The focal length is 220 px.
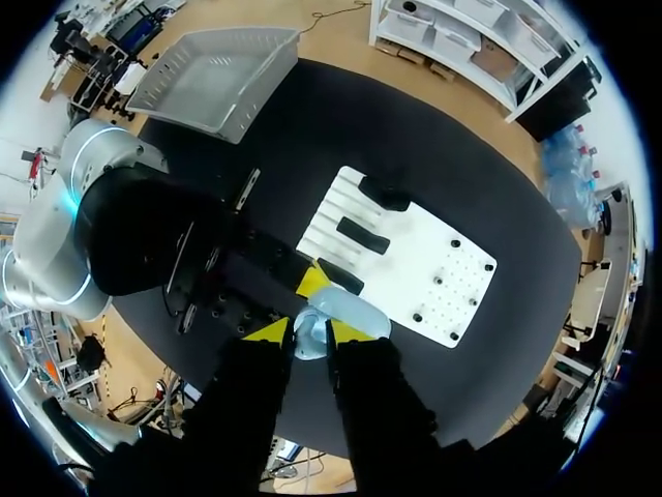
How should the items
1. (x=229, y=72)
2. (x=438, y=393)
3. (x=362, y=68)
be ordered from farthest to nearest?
(x=362, y=68)
(x=229, y=72)
(x=438, y=393)

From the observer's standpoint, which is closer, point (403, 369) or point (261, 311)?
point (261, 311)

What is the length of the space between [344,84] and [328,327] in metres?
0.373

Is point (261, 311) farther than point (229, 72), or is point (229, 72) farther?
point (229, 72)

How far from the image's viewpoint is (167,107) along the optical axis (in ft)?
1.109

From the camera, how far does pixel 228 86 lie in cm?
32.6

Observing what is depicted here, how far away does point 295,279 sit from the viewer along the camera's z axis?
12.3cm

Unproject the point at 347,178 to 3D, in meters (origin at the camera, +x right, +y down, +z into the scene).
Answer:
(0.041, -0.086, 0.291)

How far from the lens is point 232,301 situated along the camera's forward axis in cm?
13.3

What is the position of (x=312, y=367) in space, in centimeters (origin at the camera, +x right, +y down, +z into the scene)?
(-0.7, 19.3, 29.7)

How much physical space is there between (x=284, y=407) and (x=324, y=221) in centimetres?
32.4

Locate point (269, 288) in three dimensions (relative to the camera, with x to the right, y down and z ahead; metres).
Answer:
(-0.069, 0.067, 0.304)

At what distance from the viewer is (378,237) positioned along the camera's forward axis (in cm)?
26.2

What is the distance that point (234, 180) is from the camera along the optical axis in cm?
31.4

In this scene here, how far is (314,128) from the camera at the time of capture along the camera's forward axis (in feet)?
1.001

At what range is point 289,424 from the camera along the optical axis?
0.974ft

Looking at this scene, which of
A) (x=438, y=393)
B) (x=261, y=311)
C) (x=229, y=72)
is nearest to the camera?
(x=261, y=311)

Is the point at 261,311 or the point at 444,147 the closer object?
the point at 261,311

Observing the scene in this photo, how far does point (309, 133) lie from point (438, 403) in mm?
519

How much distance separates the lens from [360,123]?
0.981 feet

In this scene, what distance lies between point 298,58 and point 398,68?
121.1 centimetres

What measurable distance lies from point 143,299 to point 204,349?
17.0 centimetres

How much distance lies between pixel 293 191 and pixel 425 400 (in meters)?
0.421
